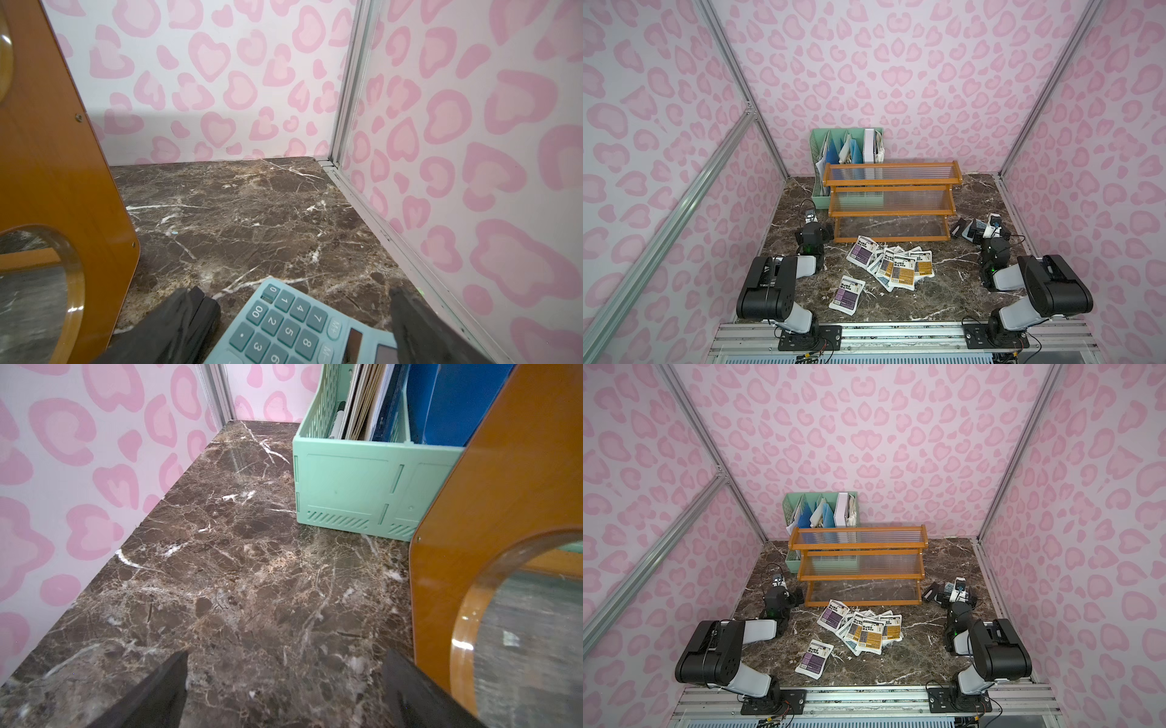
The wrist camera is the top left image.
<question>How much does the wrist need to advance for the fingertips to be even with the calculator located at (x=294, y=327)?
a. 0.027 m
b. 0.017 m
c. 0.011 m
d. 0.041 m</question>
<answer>d. 0.041 m</answer>
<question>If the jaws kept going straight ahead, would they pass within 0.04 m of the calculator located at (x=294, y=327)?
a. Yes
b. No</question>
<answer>b. No</answer>
